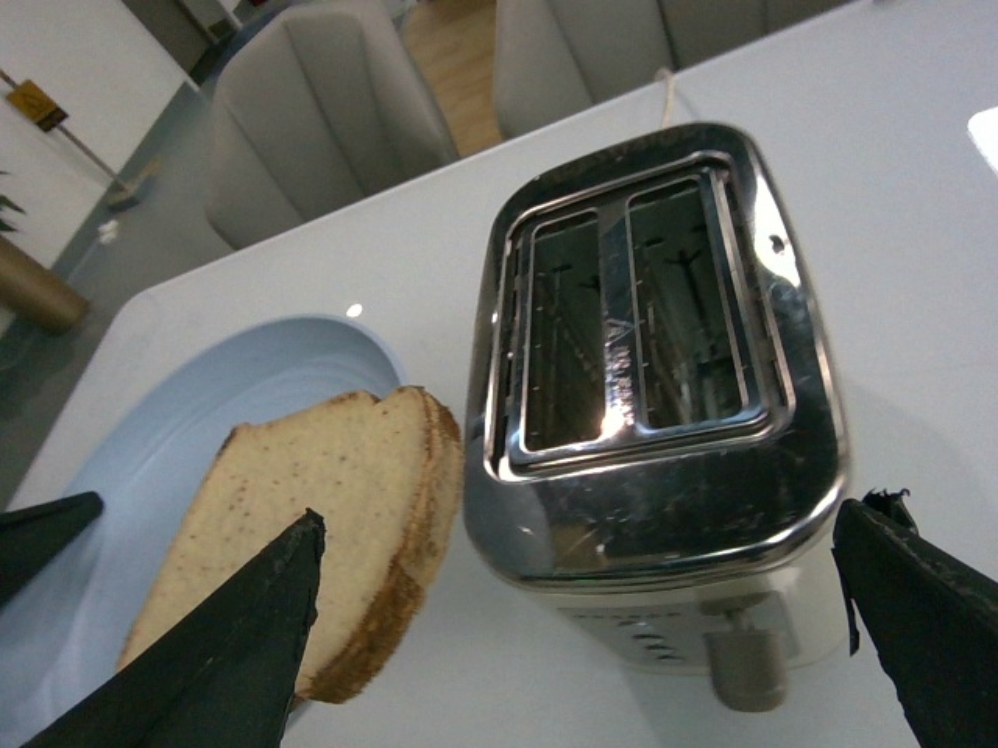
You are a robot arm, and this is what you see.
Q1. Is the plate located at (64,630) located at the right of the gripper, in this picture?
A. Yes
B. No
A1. B

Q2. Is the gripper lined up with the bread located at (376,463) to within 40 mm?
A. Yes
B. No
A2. B

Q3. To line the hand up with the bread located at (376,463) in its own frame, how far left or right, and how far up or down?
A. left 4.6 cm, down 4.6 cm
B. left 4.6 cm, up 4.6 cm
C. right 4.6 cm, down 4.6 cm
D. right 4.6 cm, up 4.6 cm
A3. A

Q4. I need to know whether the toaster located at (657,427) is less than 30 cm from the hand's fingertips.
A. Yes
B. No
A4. A

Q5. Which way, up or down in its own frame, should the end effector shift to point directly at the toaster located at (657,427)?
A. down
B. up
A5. A

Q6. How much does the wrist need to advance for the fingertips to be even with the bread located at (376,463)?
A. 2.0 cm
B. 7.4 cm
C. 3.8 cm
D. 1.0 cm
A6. B

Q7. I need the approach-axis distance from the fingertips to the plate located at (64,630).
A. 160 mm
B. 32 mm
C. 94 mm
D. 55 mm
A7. C

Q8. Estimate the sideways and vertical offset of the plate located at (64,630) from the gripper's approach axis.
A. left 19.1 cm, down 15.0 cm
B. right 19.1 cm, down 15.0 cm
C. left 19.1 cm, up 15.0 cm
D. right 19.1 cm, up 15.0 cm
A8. A

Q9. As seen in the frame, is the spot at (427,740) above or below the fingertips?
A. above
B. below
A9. B

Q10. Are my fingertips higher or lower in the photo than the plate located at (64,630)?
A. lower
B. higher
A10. B

